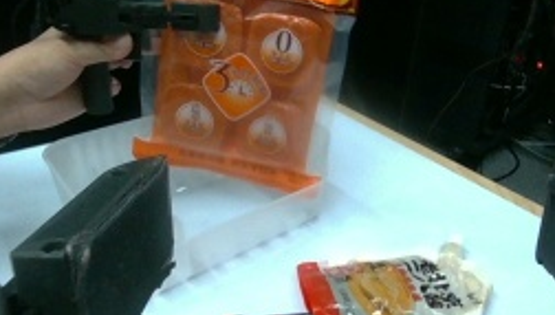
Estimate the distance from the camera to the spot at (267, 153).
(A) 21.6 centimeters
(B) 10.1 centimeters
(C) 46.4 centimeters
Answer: C
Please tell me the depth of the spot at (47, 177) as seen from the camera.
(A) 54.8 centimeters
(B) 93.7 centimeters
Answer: A
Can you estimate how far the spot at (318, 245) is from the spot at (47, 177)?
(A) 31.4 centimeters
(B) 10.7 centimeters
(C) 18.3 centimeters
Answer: A
